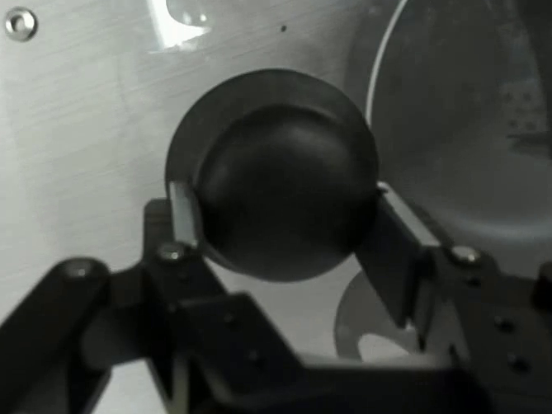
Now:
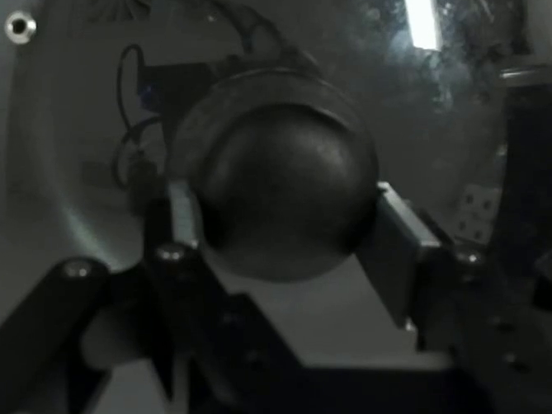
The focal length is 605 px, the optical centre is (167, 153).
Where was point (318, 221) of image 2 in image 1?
moved
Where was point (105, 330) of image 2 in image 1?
on the gripper
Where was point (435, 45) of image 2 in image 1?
out of view
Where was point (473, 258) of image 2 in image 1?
on the gripper
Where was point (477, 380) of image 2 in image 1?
on the gripper
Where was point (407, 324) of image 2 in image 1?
on the gripper
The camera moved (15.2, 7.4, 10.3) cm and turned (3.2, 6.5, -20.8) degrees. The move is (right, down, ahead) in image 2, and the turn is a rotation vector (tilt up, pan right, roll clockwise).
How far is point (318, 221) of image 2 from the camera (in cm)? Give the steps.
In image 1: it moved, so can't triangulate
Depth ≈ 15.6 cm
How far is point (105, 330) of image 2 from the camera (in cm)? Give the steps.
In image 1: it moves with the camera, so can't triangulate
Depth ≈ 11.4 cm
